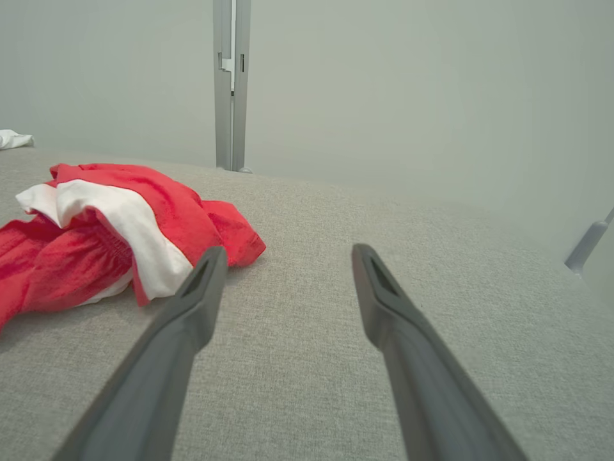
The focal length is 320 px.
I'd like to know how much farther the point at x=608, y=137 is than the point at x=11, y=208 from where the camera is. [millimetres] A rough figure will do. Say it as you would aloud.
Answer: four hundred sixty-one millimetres
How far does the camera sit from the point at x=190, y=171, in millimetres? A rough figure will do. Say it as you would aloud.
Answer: four hundred fifty millimetres
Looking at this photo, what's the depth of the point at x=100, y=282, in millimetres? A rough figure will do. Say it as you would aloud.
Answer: two hundred nine millimetres
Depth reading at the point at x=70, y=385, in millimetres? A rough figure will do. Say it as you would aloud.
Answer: one hundred seventy-six millimetres
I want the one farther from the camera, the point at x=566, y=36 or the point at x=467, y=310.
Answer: the point at x=566, y=36
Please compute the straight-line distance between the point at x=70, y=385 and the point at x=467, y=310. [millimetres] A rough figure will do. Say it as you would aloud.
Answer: three hundred six millimetres
